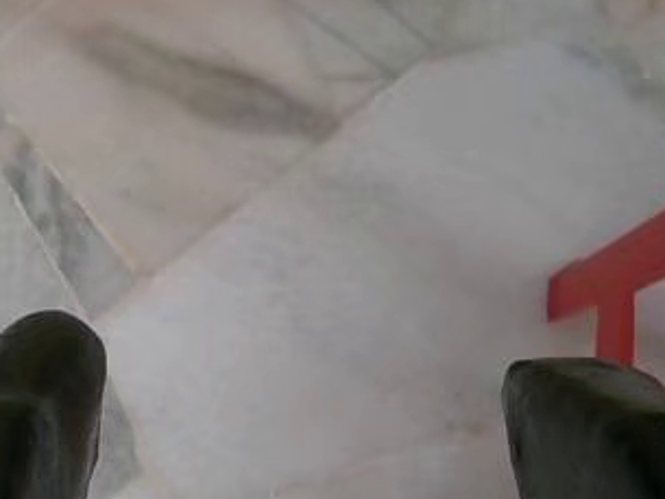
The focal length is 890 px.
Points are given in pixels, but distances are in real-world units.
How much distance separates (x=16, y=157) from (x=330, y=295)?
0.302 metres

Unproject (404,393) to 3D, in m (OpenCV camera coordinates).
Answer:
(0.056, 0.115, 0.702)

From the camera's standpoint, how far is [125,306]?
71.7 centimetres

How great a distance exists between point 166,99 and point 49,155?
11.6cm

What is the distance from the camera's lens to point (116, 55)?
2.655 feet

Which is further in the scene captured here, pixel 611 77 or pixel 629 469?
pixel 611 77

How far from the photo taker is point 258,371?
70.2 centimetres

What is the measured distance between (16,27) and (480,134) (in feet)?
1.426

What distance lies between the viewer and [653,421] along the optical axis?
7.8 cm

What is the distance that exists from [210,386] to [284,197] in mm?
177

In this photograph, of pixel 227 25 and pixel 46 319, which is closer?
pixel 46 319

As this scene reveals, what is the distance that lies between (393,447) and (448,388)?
6.5cm

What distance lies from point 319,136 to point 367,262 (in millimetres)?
125

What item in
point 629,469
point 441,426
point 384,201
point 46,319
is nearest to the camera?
point 629,469

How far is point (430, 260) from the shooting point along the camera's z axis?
74.9 cm

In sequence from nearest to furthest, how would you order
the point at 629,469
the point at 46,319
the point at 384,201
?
the point at 629,469 < the point at 46,319 < the point at 384,201

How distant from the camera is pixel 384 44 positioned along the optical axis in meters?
0.829

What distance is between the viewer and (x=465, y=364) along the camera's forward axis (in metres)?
0.715

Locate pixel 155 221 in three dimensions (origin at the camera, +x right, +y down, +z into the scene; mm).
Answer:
(-151, -23, 748)

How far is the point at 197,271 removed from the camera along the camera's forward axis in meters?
0.733

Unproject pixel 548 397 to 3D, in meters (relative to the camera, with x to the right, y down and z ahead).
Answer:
(0.023, 0.016, 0.096)

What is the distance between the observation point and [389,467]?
0.679 metres

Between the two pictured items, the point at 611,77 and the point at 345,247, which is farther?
the point at 611,77
